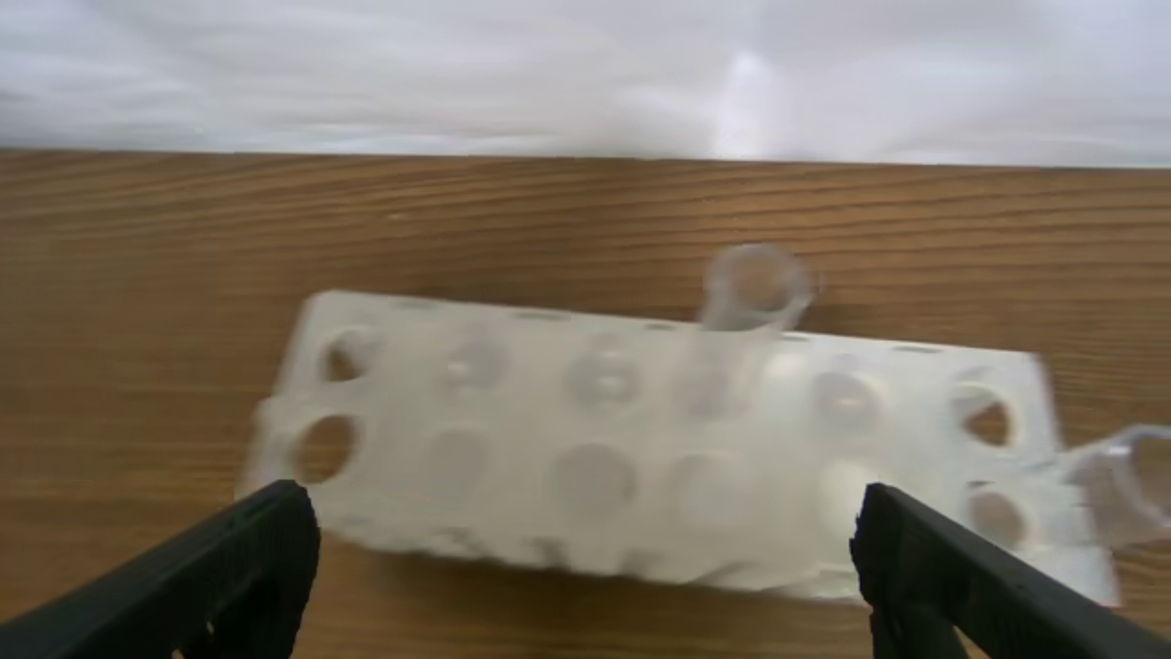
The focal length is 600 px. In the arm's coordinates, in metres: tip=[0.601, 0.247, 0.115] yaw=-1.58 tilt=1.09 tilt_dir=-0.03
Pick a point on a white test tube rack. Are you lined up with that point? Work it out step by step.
White test tube rack: at (641, 449)
Spot straight below the gripper: (594, 548)
Gap right in the picture ≈ 0.011 m
Gap up in the picture ≈ 0.022 m
Picture right, in the arm's axes = (cos(yaw), sin(yaw)) = (cos(-1.58), sin(-1.58)) = (-0.009, -1.000)
Picture up, in the arm's axes = (-sin(yaw), cos(yaw)) = (1.000, -0.009)
Move = gap right × picture right + gap up × picture up = 0.011 × (-0.009, -1.000) + 0.022 × (1.000, -0.009) = (0.022, -0.011) m
Target = tip + move = (0.601, 0.247) + (0.022, -0.011) = (0.623, 0.236) m
Distance to move = √(0.022² + (-0.011)²) = 0.025 m
Lined up (within 0.02 m)? 0.025 ≥ 0.02, so no
